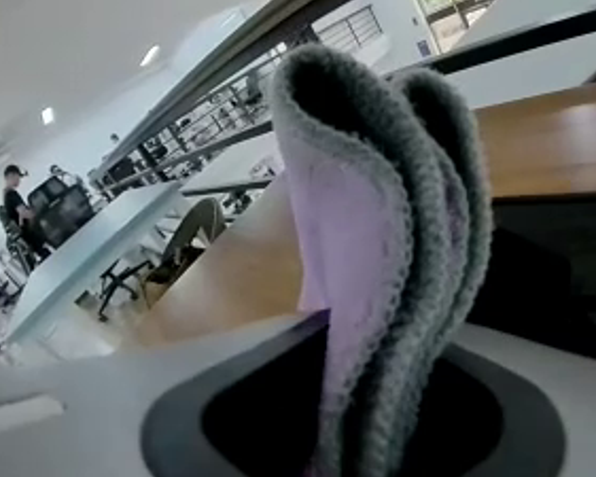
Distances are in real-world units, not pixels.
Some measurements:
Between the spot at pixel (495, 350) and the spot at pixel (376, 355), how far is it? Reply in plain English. ~31 mm
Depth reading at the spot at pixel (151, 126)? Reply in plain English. The depth is 1438 mm.
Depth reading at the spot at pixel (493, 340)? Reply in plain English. The depth is 79 mm.
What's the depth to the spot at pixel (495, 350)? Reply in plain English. 74 mm, roughly.
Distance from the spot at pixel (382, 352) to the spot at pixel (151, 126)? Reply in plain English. About 1632 mm.
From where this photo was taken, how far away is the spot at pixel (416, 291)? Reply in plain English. The spot at pixel (416, 291) sits about 73 mm away.
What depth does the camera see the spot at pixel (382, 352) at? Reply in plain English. 76 mm.
